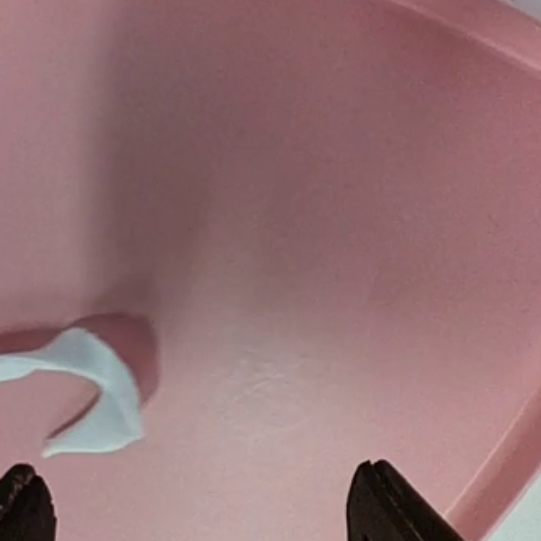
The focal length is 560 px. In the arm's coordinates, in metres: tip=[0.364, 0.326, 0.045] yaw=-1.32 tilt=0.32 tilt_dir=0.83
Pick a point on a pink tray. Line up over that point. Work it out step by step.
Pink tray: at (23, 87)
Where the gripper would land: (246, 375)
Error right in the image ≈ -0.055 m
Error up in the image ≈ 0.072 m
Image right, in the arm's axes = (cos(yaw), sin(yaw)) = (cos(-1.32), sin(-1.32)) = (0.248, -0.969)
Image up, in the arm's axes = (-sin(yaw), cos(yaw)) = (0.969, 0.248)
Move = error right × image right + error up × image up = -0.055 × (0.248, -0.969) + 0.072 × (0.969, 0.248) = (0.056, 0.071) m
Target = tip + move = (0.364, 0.326) + (0.056, 0.071) = (0.420, 0.397) m
Distance to move = √(0.056² + 0.071²) = 0.090 m
Lined up to begin with (within 0.02 m)? 0.090 ≥ 0.02, so no
